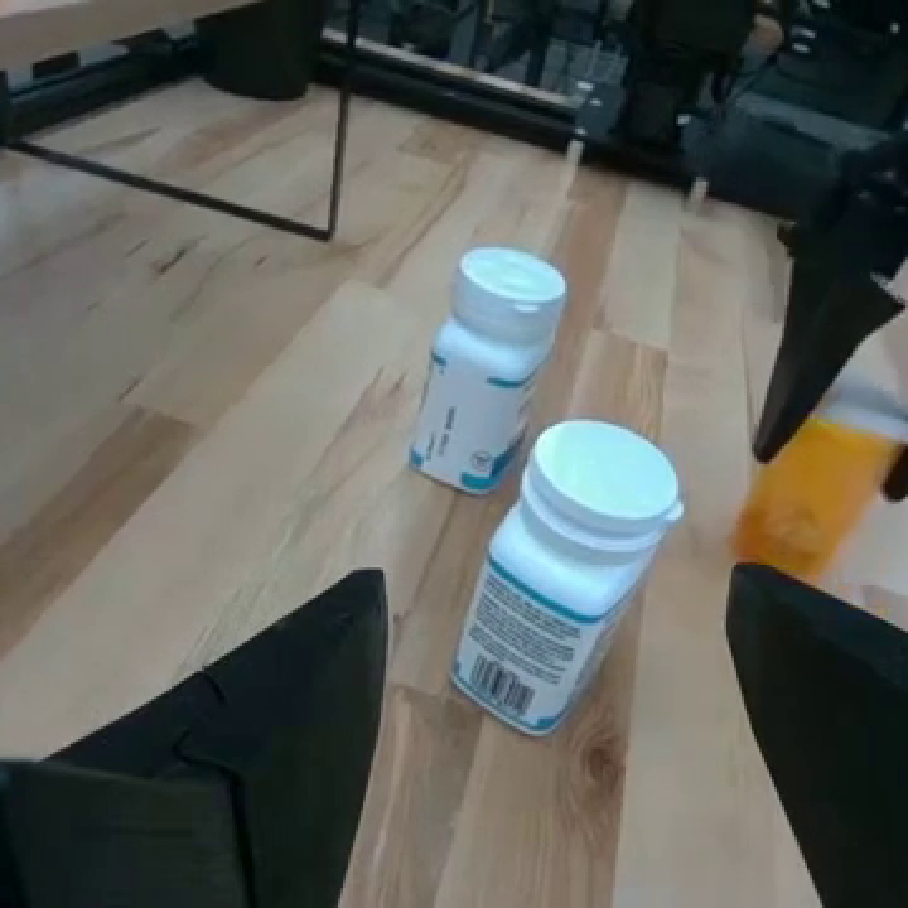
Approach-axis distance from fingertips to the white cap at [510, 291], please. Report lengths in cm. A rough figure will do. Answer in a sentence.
In the gripper's forward direction, the gap from the tips to the white cap at [510, 291] measures 18 cm.
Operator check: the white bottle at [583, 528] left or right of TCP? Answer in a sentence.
The lateral correction needed for the white bottle at [583, 528] is to the right.
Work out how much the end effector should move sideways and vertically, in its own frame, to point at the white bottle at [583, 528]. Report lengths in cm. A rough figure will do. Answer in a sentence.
The in-plane displacement from the gripper axis to the white bottle at [583, 528] amounts to 1 cm right and 3 cm down.
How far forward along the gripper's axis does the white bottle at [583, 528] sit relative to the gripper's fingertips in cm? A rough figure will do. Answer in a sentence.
Along the gripper's pointing direction, the white bottle at [583, 528] lies ahead of the fingertips by 9 cm.
